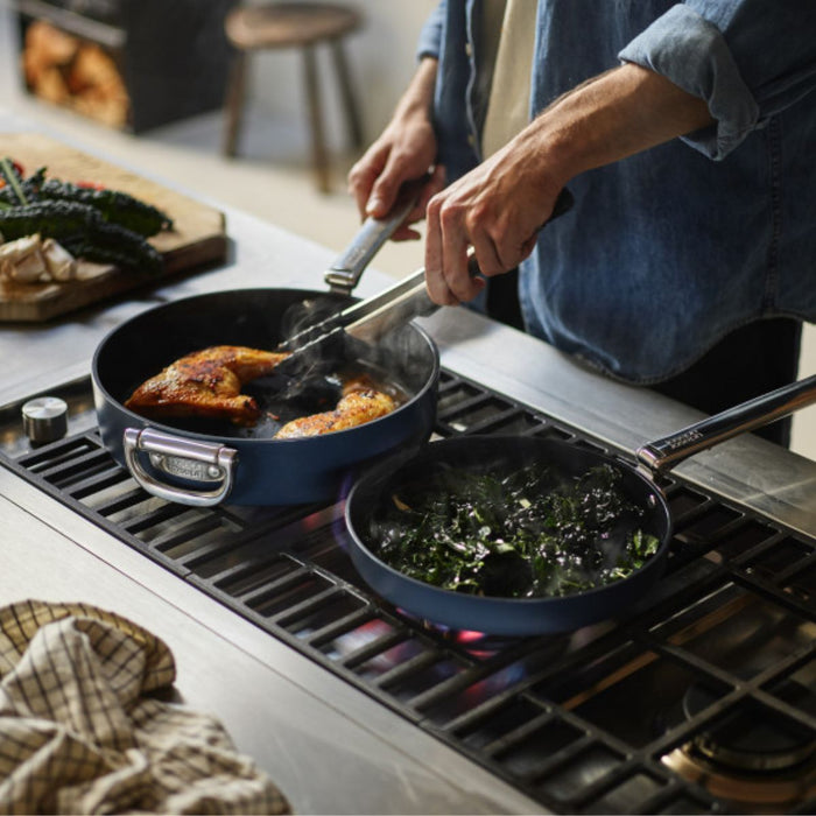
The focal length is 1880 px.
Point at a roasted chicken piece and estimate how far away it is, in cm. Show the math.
Location: (206, 385)
Opposite edges: (125, 405), (287, 356)
Apparent span = sqrt((287 - 125)^2 + (405 - 356)^2) = 169 px
Physical span ≈ 13.3 cm
Depth = focal length * physical span / apparent span = 1880 * 13.3 / 169 = 148.0 cm
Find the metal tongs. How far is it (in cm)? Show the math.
Location: (375, 314)
Opposite edges: (275, 367), (571, 206)
Apparent span = sqrt((571 - 275)^2 + (367 - 206)^2) = 337 px
Physical span ≈ 27.4 cm
Depth = focal length * physical span / apparent span = 1880 * 27.4 / 337 = 152.9 cm
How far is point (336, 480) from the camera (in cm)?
138.0
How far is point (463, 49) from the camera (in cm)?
174.8
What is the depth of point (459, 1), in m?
1.731
